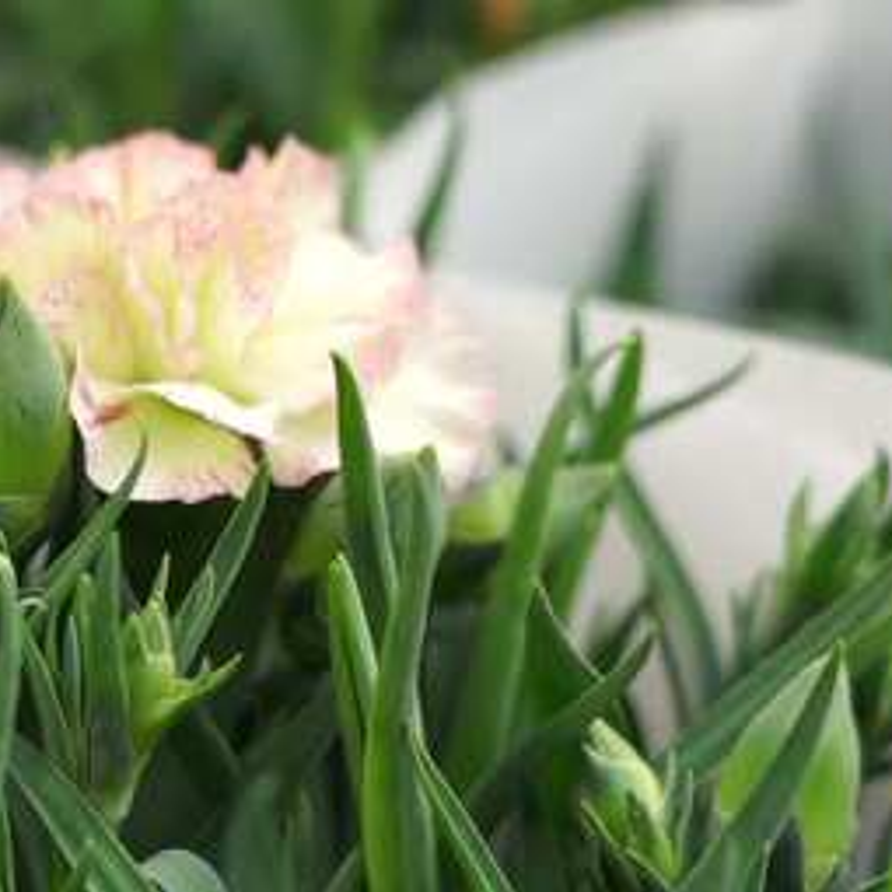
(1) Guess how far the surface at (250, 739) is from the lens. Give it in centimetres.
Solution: 35.8 cm.
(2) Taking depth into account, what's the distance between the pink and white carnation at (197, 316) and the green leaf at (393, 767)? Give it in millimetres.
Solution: 46 mm.
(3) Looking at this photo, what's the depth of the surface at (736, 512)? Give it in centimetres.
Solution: 40.2 cm.
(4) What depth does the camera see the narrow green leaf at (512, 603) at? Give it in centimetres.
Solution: 34.9 cm.
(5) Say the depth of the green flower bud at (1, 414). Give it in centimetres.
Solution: 33.5 cm.
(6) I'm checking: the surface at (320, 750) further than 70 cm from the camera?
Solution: No.
